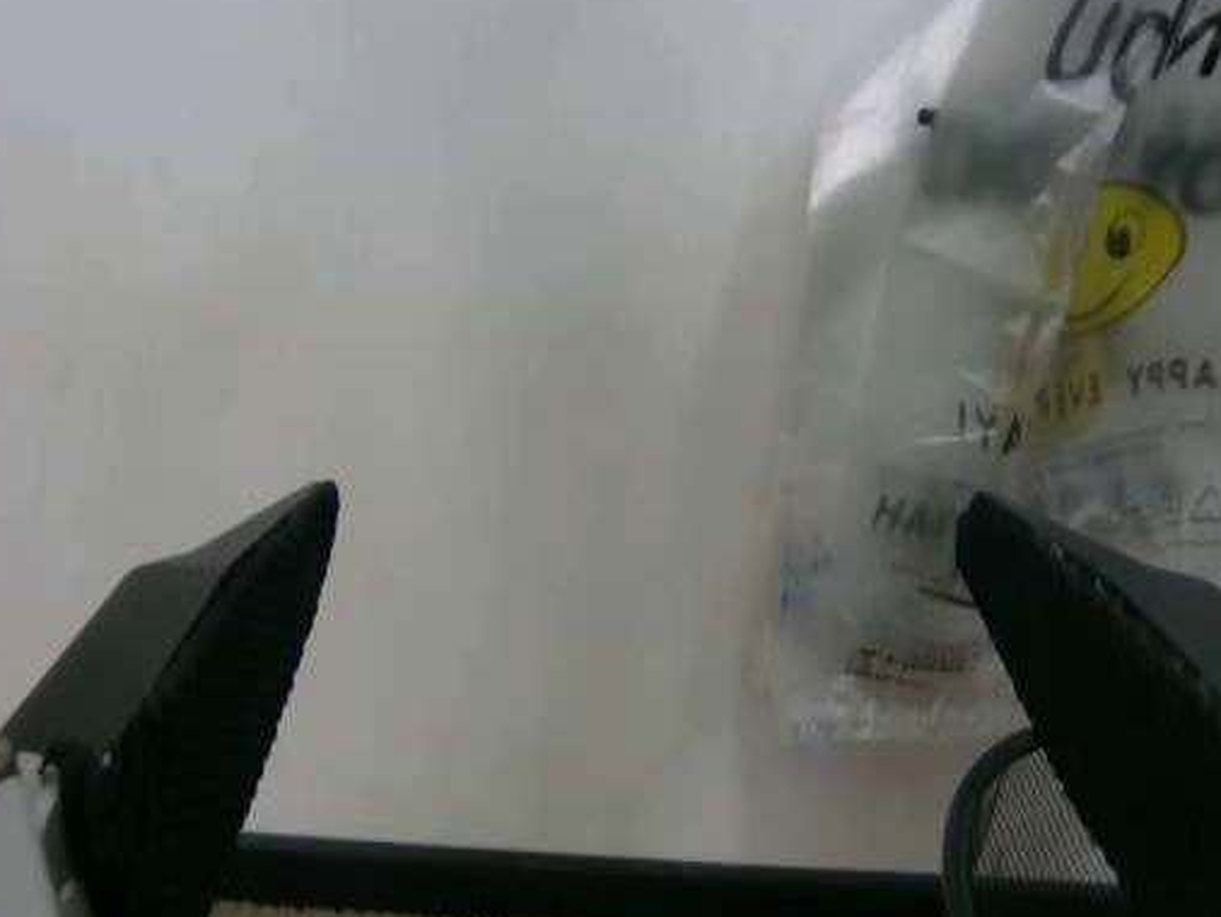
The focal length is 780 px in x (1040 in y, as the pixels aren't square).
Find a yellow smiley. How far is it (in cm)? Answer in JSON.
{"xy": [1135, 240], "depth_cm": 42.0}
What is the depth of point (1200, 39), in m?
0.391
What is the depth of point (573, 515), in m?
0.511
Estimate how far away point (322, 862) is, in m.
0.615
